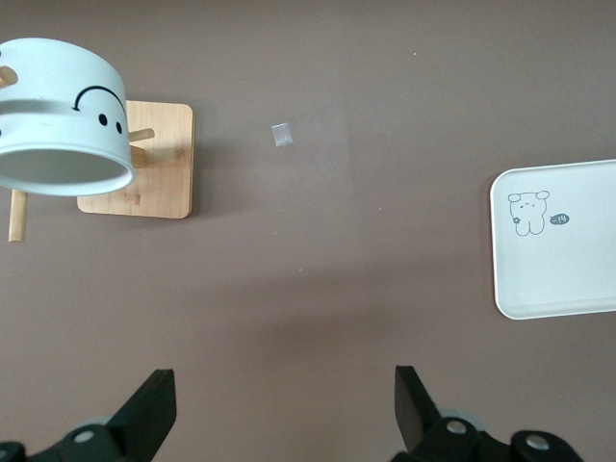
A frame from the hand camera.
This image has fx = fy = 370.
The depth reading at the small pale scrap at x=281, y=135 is 53 centimetres.
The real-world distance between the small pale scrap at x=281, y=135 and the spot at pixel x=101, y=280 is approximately 34 centimetres.
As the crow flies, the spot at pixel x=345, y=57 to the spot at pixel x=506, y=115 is 24 centimetres.
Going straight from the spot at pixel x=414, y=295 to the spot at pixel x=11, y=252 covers 60 centimetres.
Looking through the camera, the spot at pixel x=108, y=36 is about 52 centimetres away.
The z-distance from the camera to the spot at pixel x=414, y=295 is 55 centimetres.
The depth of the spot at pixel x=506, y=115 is 52 centimetres.
